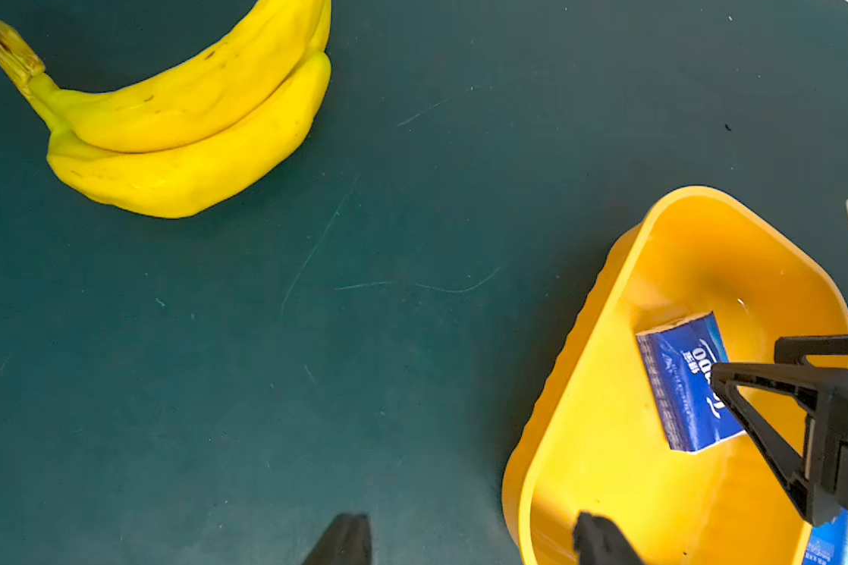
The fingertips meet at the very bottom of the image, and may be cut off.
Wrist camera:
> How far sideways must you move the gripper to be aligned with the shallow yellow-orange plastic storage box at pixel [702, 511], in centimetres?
Best guess: 15.0 centimetres to the right.
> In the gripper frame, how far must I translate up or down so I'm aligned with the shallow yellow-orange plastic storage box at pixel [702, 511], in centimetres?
Move 20.1 centimetres down.
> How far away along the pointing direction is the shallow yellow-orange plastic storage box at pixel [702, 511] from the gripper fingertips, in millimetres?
168 millimetres in the pointing direction.
